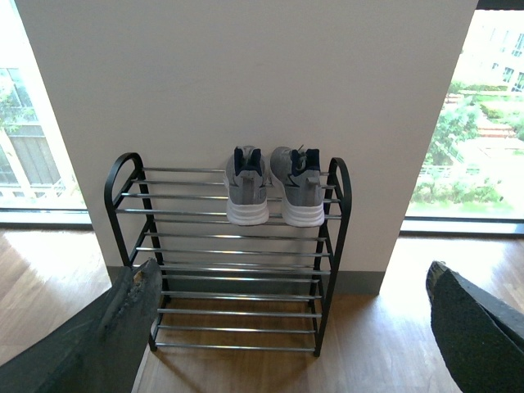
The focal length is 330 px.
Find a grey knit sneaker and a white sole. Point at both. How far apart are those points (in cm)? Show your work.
Grey knit sneaker: pixel (295, 168), depth ≈ 59.4 cm
White sole: pixel (297, 216), depth ≈ 62.1 cm
Offset in the image plane ≈ 8.9 cm
Depth offset = 62.1 − 59.4 = 2.7 cm
Distance = √(offset in the image plane² + depth offset²) = √(8.9² + 2.7²) = 9.3 cm
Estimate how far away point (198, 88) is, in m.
0.655
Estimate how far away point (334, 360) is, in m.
0.921
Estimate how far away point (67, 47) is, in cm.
61.4
